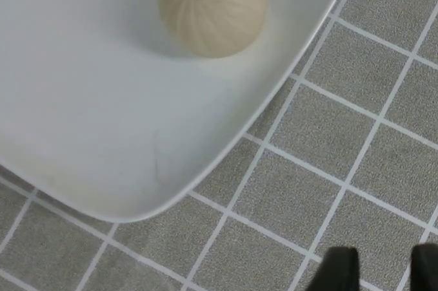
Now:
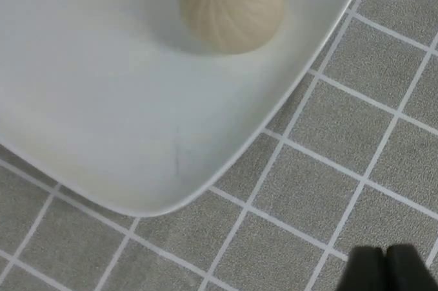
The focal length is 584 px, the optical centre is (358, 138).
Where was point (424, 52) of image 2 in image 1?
[406, 57]
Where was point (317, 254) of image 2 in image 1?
[297, 260]
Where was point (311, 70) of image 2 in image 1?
[292, 74]
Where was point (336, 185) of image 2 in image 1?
[317, 191]
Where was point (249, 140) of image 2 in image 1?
[229, 144]
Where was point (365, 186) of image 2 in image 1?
[346, 191]
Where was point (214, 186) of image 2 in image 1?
[194, 191]
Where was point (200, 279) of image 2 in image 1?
[179, 285]
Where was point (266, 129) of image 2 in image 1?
[247, 134]
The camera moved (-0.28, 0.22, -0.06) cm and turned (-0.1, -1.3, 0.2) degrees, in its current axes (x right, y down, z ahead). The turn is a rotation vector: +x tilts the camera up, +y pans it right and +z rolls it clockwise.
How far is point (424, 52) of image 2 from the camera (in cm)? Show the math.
Match in image 1: (406, 57)
Lens distortion: small
With the camera's turn undone = (406, 57) rotated by (0.1, 1.3, -0.2) degrees = (419, 56)
Shift in x = 419 - 424 = -5 px, too small to triangulate
Estimated depth ≈ 31.6 cm
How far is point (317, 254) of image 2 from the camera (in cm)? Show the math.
Match in image 1: (297, 260)
Lens distortion: small
With the camera's turn undone = (297, 260) rotated by (0.1, 1.3, -0.2) degrees = (311, 259)
Shift in x = 311 - 317 = -6 px, too small to triangulate
Estimated depth ≈ 29.8 cm
